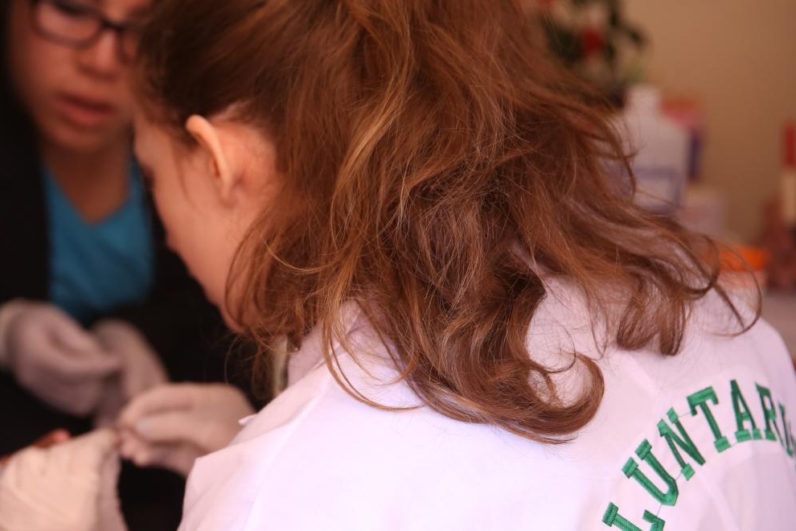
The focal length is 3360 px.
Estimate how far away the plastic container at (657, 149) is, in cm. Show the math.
Edges: (639, 85), (674, 212)
True size ~ 8.9 cm
Size in pixels = sqrt((674 - 639)**2 + (212 - 85)**2) = 132 px
Depth = focal length * true size / size in pixels = 3360 * 8.9 / 132 = 226.5 cm
